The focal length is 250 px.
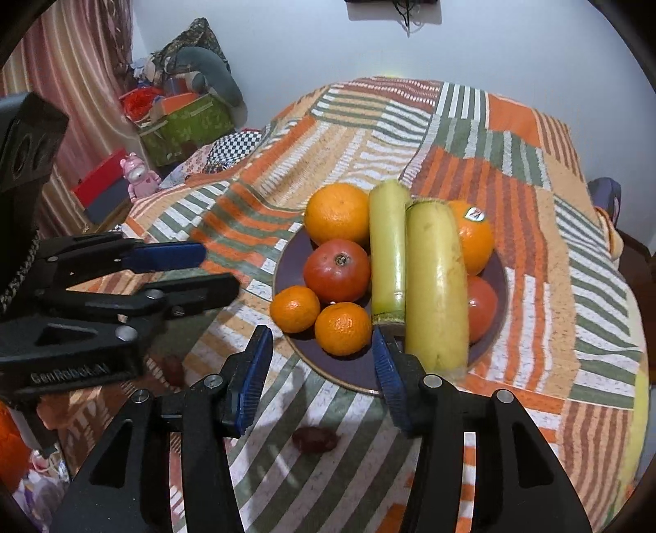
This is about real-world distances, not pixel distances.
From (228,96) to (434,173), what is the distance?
1.397m

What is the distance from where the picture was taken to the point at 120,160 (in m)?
0.657

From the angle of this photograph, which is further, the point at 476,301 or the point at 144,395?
the point at 476,301

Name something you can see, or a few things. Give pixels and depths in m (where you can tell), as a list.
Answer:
- striped cloth (574, 254)
- dark round plate (357, 375): 0.153 m
- red tomato (337, 271): 0.168 m

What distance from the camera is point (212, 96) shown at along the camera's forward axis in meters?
1.117

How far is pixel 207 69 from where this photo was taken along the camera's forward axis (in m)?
0.965

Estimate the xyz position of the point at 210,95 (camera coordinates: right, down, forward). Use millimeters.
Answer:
(-639, -1026, 1112)

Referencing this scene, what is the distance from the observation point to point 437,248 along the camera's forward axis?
12.6 cm

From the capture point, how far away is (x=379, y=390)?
0.142 meters

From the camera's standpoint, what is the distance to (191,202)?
31.8 cm

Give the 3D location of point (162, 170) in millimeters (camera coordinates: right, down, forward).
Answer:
(-998, -640, 1278)

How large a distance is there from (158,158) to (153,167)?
95 millimetres

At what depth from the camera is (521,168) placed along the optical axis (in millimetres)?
266

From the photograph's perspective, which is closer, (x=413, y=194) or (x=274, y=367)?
(x=274, y=367)

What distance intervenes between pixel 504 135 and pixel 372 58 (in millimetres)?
933

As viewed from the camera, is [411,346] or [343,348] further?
[343,348]

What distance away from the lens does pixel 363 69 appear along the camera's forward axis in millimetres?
904

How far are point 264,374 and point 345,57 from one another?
1322mm
